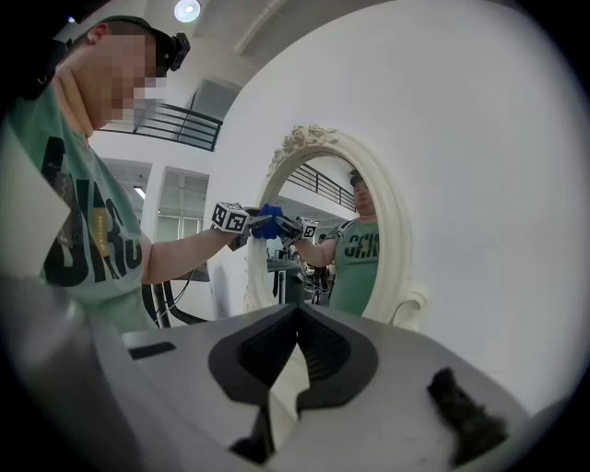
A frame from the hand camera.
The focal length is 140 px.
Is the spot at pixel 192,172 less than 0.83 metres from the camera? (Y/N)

N.

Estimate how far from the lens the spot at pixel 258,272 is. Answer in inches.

21.4 inches.

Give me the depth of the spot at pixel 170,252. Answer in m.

0.294 metres.

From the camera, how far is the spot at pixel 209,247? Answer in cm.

36.2 centimetres.

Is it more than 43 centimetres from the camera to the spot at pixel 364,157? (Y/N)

N.

